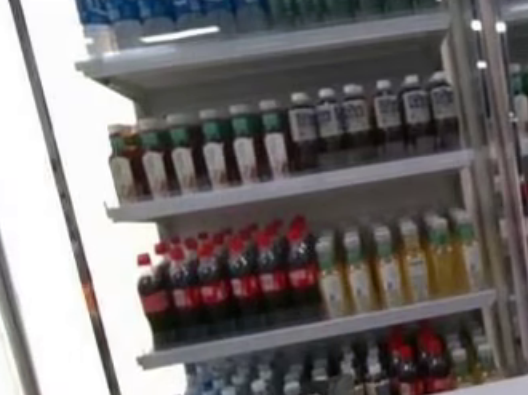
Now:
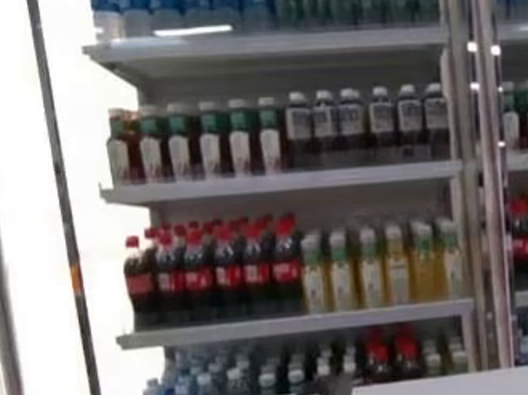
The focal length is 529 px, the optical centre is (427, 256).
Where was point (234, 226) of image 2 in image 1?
[244, 235]
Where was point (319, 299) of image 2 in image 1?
[338, 303]
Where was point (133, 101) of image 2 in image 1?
[131, 115]
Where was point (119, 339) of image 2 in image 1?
[139, 360]
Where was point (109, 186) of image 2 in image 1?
[115, 205]
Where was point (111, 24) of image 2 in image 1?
[102, 37]
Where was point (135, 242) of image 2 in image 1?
[146, 260]
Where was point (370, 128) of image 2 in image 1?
[376, 123]
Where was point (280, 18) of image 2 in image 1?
[275, 17]
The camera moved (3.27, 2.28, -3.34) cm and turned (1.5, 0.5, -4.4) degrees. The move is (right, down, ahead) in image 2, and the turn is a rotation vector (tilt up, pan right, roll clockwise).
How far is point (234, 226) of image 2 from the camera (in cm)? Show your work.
Match in image 1: (244, 235)
Lens distortion: small
With the camera's turn undone = (244, 235) rotated by (-1.5, -0.5, 4.4) degrees = (241, 235)
Parallax in y = 235 - 226 = 9 px, too small to triangulate
Depth by eye ≈ 145.0 cm
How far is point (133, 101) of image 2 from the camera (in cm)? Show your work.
Match in image 1: (131, 115)
Lens distortion: small
With the camera's turn undone = (131, 115) rotated by (-1.5, -0.5, 4.4) degrees = (138, 107)
Parallax in y = 107 - 101 = 6 px, too small to triangulate
Depth by eye ≈ 169.5 cm
